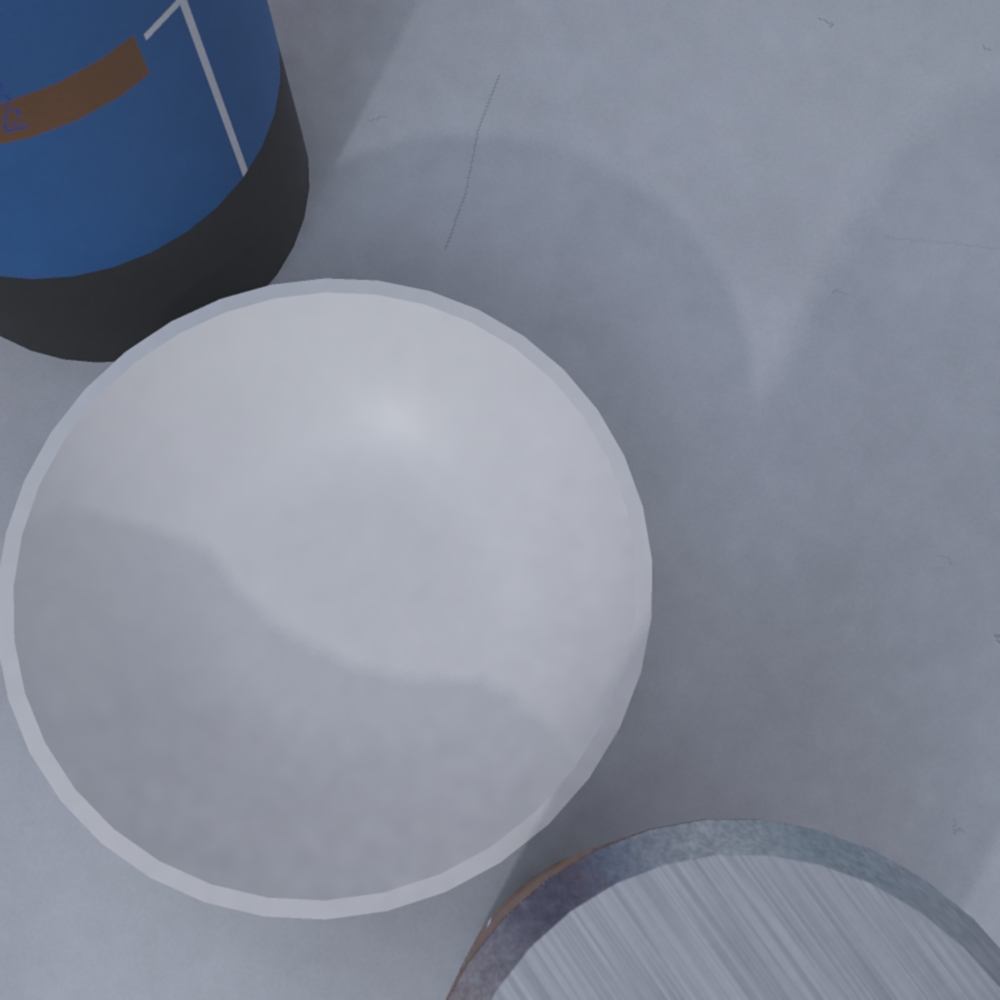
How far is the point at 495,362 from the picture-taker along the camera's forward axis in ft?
0.799

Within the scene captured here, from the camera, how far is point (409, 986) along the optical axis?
23.6 centimetres

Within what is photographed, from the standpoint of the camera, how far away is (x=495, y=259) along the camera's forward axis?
0.920 feet

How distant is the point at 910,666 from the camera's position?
0.253 m

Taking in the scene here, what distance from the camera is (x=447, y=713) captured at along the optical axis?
247 mm

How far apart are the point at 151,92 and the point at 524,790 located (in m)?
0.135

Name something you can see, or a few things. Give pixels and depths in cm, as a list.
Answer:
- bowl (324, 598): 25.3 cm

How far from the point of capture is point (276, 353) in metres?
0.251

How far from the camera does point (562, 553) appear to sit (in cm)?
24.6

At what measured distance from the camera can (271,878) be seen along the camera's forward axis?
217mm

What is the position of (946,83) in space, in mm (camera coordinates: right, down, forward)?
(106, -98, 294)

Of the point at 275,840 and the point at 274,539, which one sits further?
the point at 274,539

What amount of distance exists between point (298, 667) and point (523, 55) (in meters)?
0.154

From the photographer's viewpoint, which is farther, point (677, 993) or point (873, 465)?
point (873, 465)

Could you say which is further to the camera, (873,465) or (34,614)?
(873,465)

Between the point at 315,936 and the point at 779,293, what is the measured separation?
0.549ft

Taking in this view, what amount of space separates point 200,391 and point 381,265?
55 millimetres

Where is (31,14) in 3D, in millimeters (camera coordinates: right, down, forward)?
(-65, -68, 173)
